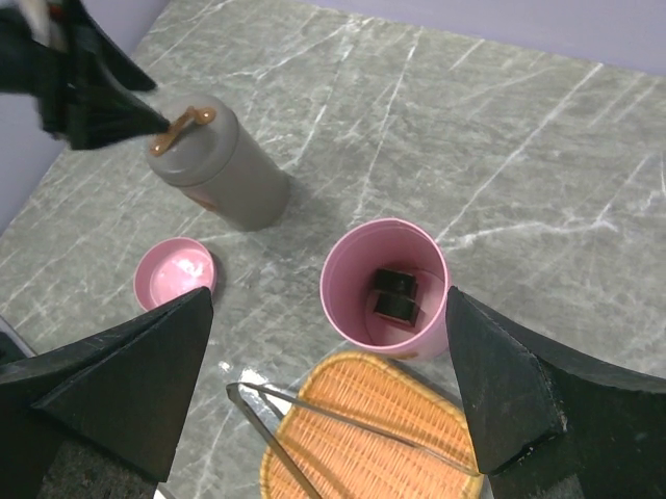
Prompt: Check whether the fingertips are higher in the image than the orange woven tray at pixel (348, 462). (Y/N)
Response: Y

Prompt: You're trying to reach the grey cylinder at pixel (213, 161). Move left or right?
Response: Left

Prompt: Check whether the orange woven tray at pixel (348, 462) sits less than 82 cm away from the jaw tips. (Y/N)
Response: Y

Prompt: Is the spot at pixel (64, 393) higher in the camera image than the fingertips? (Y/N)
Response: N

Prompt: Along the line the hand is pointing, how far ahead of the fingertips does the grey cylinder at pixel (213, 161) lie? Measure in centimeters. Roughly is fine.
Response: Around 26 cm

